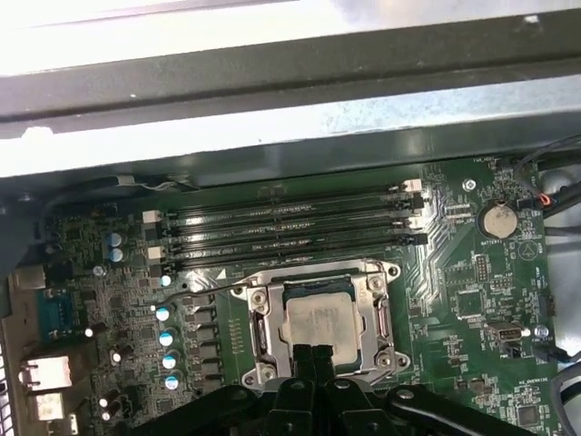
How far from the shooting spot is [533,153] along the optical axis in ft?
0.675

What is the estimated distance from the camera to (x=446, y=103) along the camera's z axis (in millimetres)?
68

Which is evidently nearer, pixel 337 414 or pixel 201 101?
pixel 201 101

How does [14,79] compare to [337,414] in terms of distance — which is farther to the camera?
[337,414]

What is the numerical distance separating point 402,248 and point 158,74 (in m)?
0.184

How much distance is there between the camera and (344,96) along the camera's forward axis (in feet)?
0.221

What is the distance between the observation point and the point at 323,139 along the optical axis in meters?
0.070

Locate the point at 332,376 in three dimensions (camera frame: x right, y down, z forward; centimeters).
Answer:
(1.5, 5.4, 12.5)

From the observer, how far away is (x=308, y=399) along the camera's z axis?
0.104 meters

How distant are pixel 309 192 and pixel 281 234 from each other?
3.0 cm

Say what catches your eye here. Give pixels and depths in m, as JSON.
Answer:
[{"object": "cpu cover", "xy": [257, 314], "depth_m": 0.216}, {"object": "thin metal lever rod", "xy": [204, 292], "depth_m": 0.214}]

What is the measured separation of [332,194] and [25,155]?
165 millimetres

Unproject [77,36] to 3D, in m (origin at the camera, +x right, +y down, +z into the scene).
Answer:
(-0.140, -0.123, 0.236)

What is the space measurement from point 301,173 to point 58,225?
0.150m

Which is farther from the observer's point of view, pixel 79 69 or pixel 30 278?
pixel 30 278

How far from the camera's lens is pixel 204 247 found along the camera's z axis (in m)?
0.215

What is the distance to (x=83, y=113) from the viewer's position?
67 millimetres

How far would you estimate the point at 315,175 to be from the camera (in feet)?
0.693
